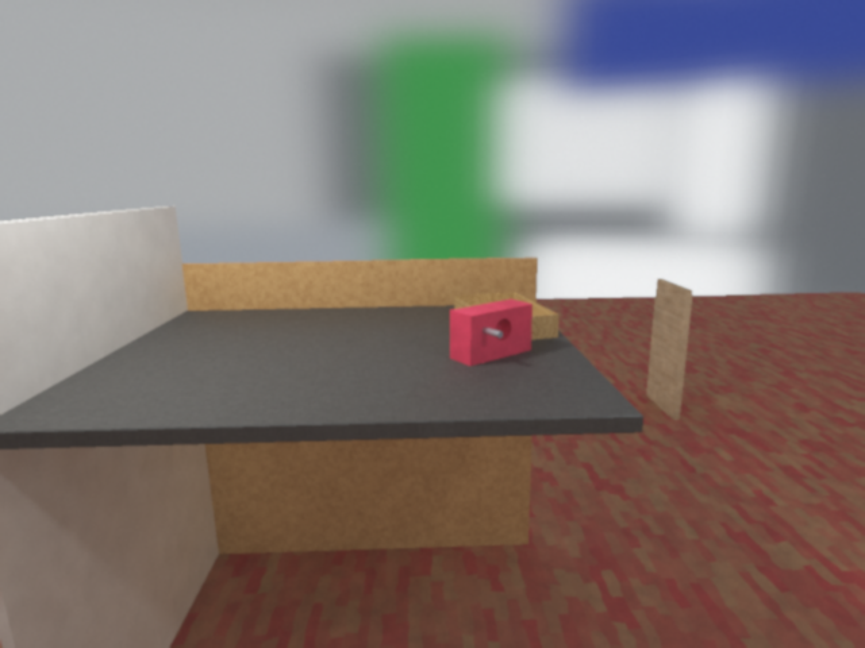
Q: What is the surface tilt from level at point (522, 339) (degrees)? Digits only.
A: 90
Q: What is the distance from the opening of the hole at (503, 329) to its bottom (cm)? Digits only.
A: 2.7
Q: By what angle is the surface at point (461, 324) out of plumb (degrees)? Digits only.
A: 0
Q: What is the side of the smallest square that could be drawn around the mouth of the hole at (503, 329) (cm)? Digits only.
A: 4.6
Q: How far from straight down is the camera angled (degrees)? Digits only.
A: 76
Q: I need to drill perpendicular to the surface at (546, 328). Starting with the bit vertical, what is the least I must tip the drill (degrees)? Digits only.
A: 90
